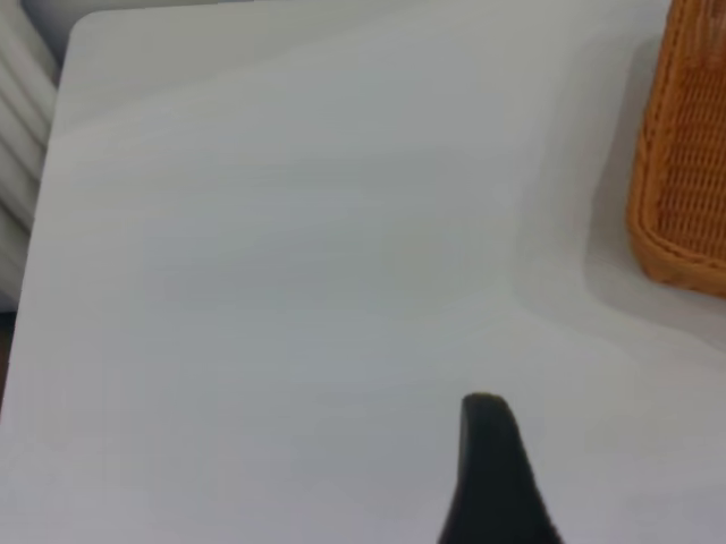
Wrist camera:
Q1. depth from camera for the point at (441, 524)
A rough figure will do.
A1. 49 cm

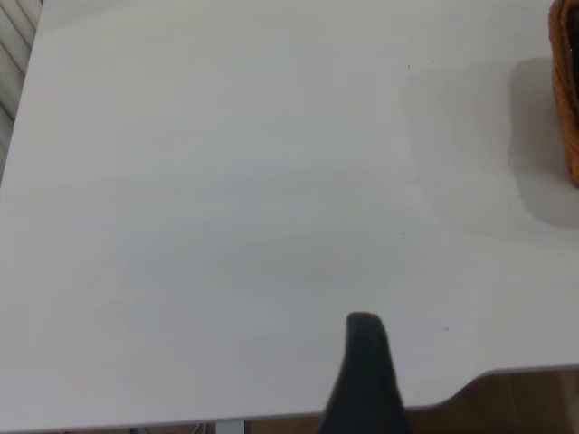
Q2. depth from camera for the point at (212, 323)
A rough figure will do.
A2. 49 cm

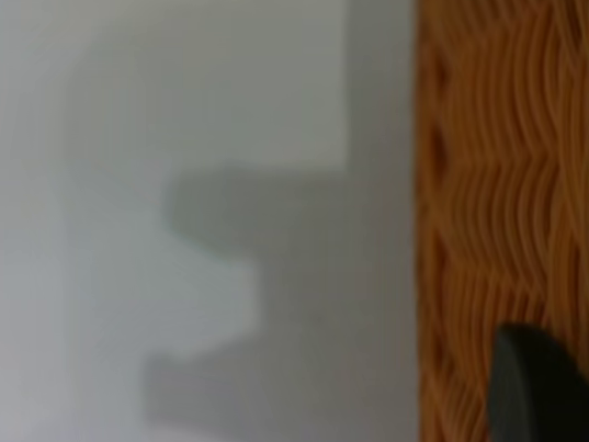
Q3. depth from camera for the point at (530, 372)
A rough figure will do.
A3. 11 cm

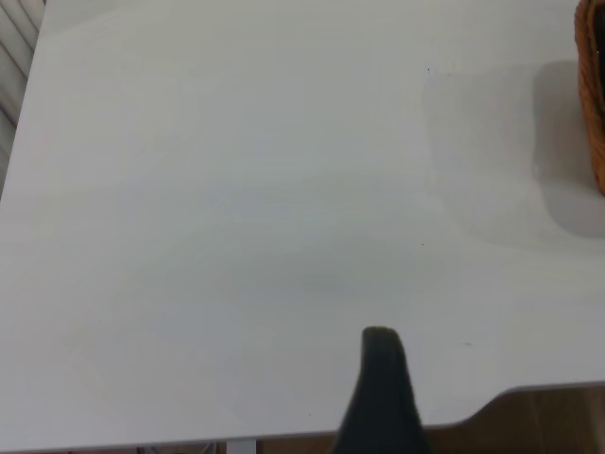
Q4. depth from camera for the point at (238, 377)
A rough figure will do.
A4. 47 cm

